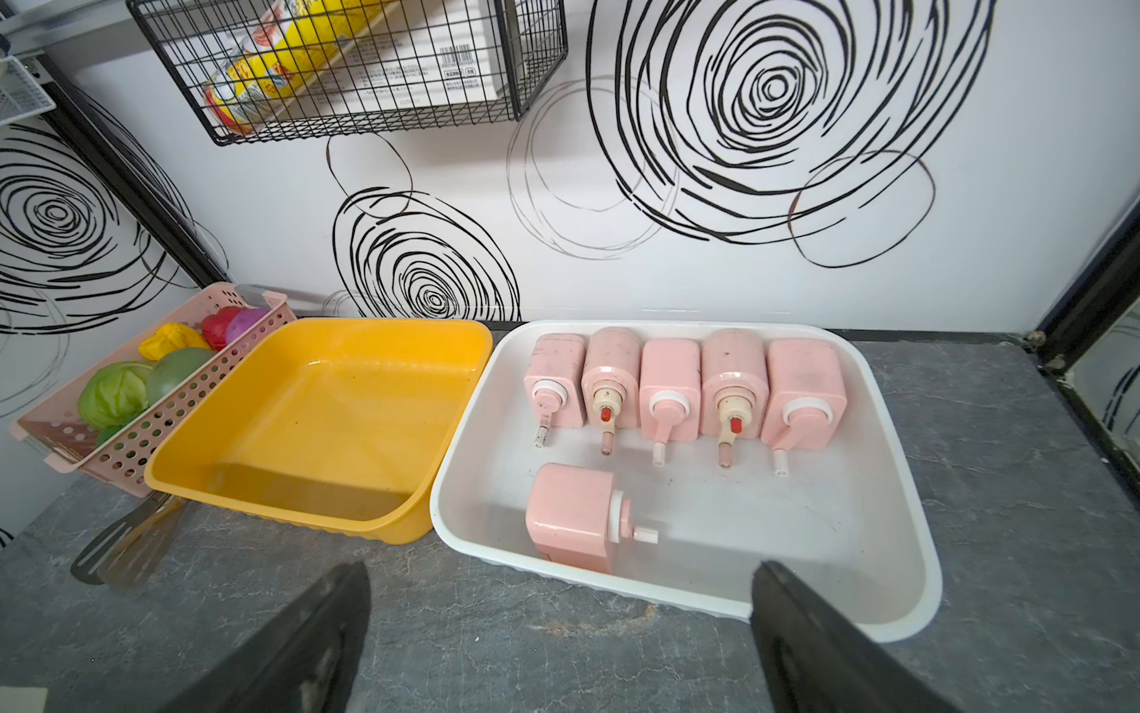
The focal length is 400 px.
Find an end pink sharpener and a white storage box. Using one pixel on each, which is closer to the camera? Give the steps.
End pink sharpener: pixel (579, 513), depth ~ 29.3 cm
White storage box: pixel (837, 521), depth ~ 32.6 cm
Compare the depths: 29.3 < 32.6
Closer to the camera: end pink sharpener
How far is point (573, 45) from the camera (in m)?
0.385
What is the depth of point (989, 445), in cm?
34.5
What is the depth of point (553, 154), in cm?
45.7
